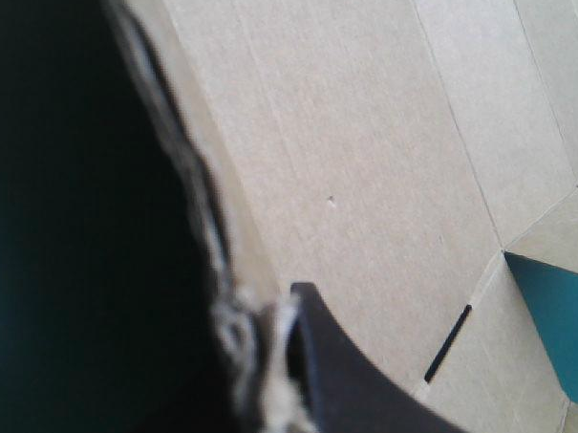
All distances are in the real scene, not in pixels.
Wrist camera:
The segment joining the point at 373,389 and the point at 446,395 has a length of 18cm.
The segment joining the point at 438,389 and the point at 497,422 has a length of 5cm.
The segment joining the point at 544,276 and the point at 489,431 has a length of 9cm.
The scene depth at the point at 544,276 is 28cm.
